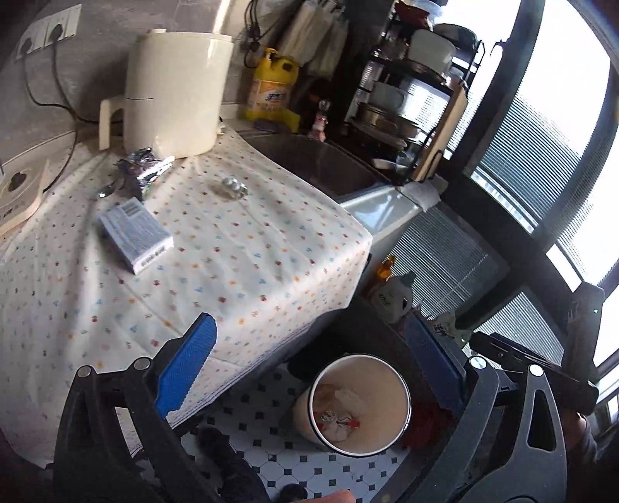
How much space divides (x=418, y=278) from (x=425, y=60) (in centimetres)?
83.3

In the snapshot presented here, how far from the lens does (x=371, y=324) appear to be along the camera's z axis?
1037 mm

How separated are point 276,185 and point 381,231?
214 mm

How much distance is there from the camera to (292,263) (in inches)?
12.16

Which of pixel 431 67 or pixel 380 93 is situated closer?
pixel 431 67

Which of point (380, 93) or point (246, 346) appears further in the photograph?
point (380, 93)

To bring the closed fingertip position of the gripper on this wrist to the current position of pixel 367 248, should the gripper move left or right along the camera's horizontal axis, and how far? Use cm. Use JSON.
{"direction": "right", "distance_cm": 10.1}

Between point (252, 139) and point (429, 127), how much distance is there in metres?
0.583

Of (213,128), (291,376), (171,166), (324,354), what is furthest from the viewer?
(324,354)

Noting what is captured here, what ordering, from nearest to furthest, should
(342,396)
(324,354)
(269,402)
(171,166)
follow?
(171,166) < (342,396) < (269,402) < (324,354)

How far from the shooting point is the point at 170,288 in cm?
22.8

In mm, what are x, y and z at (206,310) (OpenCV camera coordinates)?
(-107, 65, 228)

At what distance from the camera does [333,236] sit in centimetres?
36.9

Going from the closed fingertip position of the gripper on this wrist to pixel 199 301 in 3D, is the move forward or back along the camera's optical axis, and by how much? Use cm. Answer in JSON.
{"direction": "forward", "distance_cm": 10.1}

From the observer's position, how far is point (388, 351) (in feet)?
3.347

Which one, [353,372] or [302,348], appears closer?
[353,372]

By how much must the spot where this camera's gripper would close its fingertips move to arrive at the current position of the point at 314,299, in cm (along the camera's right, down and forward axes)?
(0.8, 4.4, 23.0)

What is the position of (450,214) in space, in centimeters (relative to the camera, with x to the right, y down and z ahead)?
(52.0, -12.2, 75.7)

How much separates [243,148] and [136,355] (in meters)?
0.473

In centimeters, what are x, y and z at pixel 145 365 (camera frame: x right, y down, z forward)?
(-5.8, 4.2, 6.2)

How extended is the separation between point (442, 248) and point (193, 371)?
3.098 ft

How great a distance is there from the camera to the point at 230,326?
0.753ft

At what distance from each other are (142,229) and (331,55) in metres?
0.761

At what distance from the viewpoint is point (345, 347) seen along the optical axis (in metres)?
1.221

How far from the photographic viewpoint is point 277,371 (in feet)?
3.449

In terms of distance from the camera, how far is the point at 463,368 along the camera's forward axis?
0.066 m

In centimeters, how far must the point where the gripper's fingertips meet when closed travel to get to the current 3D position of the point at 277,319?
17.5
